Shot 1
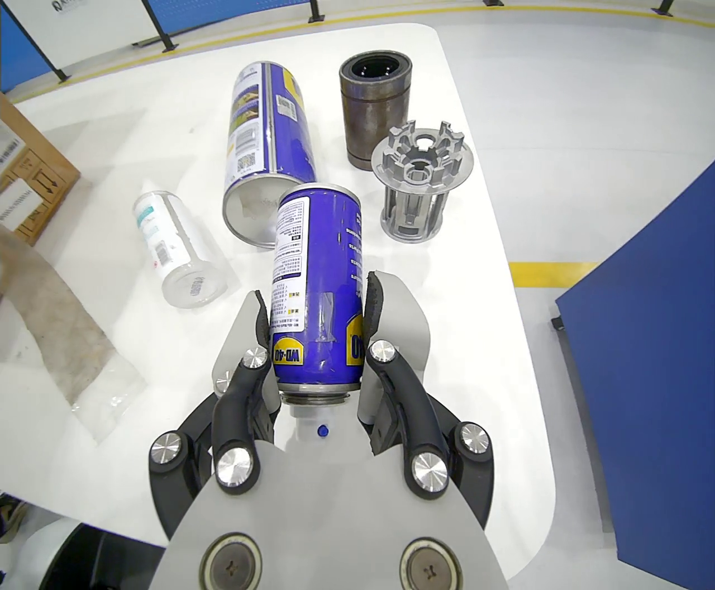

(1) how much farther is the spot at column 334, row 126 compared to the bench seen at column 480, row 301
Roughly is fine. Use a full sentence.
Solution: Relative to the camera, the spot at column 334, row 126 is deeper than the bench seen at column 480, row 301 by 0.11 metres.
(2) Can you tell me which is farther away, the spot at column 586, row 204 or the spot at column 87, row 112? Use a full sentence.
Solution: As for the spot at column 586, row 204 and the spot at column 87, row 112, the farther away is the spot at column 586, row 204.
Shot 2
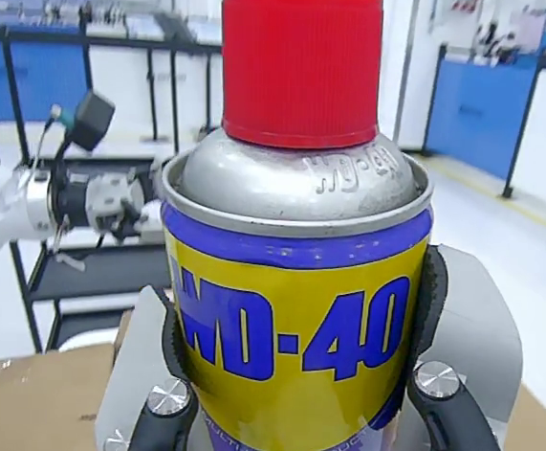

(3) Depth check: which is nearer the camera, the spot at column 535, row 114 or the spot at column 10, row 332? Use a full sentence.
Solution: Looking at the spot at column 535, row 114 and the spot at column 10, row 332, what sits nearer the lens is the spot at column 10, row 332.
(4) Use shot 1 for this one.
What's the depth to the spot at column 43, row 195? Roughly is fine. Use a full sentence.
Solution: The range from the camera to the spot at column 43, row 195 is 0.27 metres.
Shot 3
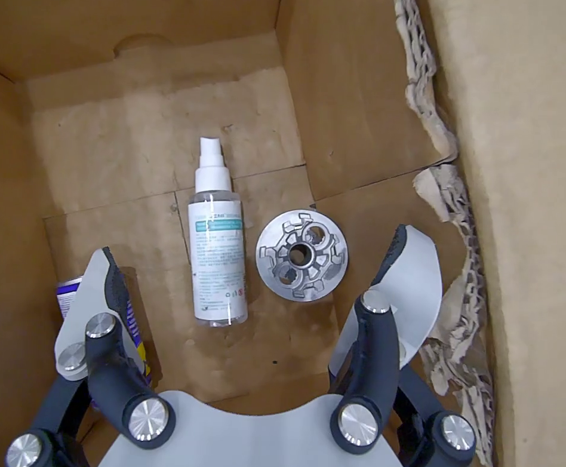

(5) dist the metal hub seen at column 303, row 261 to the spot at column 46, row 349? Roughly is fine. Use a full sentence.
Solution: From the metal hub seen at column 303, row 261 to the spot at column 46, row 349 it is 0.19 metres.
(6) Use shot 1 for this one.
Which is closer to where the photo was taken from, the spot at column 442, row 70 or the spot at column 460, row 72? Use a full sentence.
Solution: Of the spot at column 442, row 70 and the spot at column 460, row 72, nearest the camera position is the spot at column 442, row 70.
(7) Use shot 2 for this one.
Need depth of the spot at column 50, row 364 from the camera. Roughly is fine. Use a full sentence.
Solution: The image puts the spot at column 50, row 364 at a depth of 0.42 metres.
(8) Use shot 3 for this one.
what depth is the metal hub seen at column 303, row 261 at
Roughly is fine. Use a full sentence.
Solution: The camera is separated from the metal hub seen at column 303, row 261 by 0.19 metres.
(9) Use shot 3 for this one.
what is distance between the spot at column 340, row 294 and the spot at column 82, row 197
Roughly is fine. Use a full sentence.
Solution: A string stretched from the spot at column 340, row 294 to the spot at column 82, row 197 would measure 0.21 metres.
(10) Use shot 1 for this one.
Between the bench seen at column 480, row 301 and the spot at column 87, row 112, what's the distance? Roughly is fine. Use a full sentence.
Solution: Measured in 3D, the distance from the bench seen at column 480, row 301 to the spot at column 87, row 112 is 0.58 metres.
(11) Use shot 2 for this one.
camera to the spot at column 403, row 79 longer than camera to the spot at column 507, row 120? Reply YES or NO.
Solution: YES.
